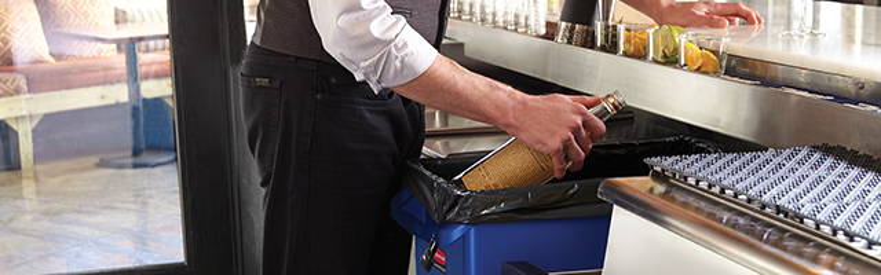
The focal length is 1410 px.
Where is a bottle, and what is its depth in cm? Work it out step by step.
Pixel: (523, 158)
Edge pixels: (468, 189), (625, 103)
Size in the image = √((625 - 468)² + (189 - 103)²) = 179 px
True size ≈ 29.5 cm
Depth = focal length · true size / size in the image = 1410 · 29.5 / 179 = 232.4 cm
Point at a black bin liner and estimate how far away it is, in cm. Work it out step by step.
Pixel: (536, 197)
Edge pixels: (415, 197), (717, 150)
Size in the image = √((717 - 415)² + (197 - 150)²) = 306 px
True size ≈ 49.4 cm
Depth = focal length · true size / size in the image = 1410 · 49.4 / 306 = 227.6 cm
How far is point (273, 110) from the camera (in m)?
2.54
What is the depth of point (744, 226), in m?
1.77
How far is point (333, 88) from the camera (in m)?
2.49
